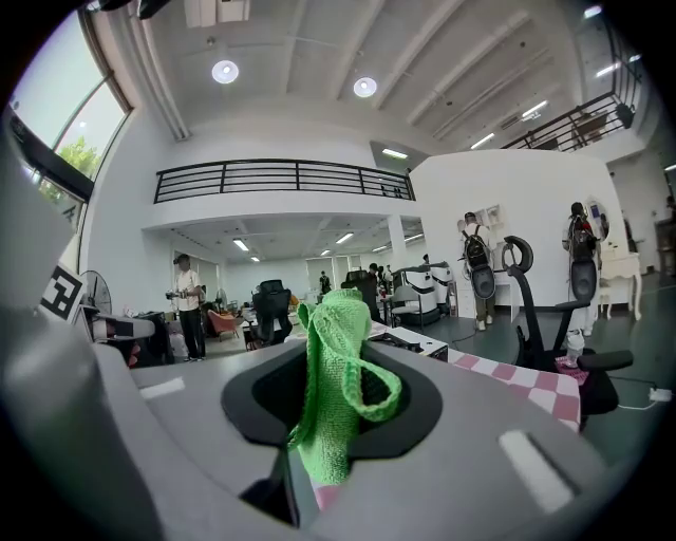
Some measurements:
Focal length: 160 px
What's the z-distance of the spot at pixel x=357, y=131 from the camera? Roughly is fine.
3.7 m

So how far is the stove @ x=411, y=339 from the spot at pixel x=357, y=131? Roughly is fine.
5.2 m

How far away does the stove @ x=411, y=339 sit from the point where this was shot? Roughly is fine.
0.5 m

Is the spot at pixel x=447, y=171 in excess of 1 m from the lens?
yes

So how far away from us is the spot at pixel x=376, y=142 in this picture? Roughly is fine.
4.2 m

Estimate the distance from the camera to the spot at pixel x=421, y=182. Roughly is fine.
3.5 m

